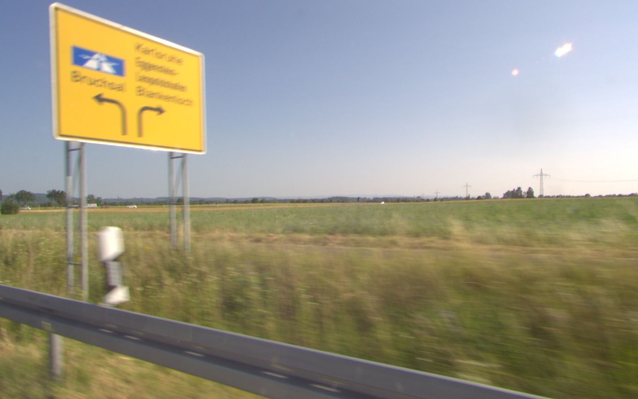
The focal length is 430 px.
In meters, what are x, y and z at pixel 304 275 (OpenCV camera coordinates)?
(-0.19, 0.97, 5.67)

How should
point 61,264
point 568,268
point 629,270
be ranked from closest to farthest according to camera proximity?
point 629,270
point 568,268
point 61,264

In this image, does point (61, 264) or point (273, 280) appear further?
point (61, 264)

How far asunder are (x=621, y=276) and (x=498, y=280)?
120cm

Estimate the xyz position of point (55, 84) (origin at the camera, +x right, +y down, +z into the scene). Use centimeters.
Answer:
(-347, -145, 581)

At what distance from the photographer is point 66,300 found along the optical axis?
23.6 feet

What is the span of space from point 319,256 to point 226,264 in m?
1.53

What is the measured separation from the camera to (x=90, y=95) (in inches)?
246

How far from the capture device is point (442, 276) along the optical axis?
16.2 ft

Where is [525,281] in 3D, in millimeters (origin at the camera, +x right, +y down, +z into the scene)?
(2273, 869, 4597)

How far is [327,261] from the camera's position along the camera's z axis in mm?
5976

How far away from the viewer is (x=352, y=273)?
561 cm

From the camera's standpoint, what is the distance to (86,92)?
20.4 feet

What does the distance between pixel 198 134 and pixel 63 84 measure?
7.39 feet

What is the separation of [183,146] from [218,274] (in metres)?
2.35

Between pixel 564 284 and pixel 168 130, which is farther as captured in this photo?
pixel 168 130

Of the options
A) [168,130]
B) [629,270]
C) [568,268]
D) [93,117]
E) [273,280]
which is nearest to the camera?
[629,270]

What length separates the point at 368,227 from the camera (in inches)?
449

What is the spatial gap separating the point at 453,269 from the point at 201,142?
198 inches

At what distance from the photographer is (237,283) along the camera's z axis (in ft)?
18.5

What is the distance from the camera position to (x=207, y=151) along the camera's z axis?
7801mm

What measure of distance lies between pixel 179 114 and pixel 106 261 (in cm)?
471

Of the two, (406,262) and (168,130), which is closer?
(406,262)
